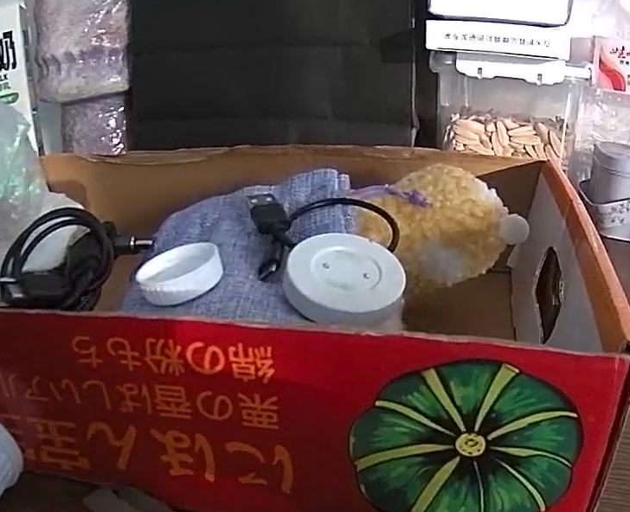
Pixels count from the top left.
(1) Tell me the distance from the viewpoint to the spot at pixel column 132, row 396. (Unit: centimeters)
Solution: 17.1
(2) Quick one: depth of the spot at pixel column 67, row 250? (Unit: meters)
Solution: 0.259
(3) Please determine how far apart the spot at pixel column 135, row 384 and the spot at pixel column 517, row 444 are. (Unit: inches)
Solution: 4.0
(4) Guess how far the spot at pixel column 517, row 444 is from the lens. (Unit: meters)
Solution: 0.149
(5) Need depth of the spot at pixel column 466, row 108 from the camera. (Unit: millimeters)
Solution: 474
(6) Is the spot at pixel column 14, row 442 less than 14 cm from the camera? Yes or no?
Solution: no
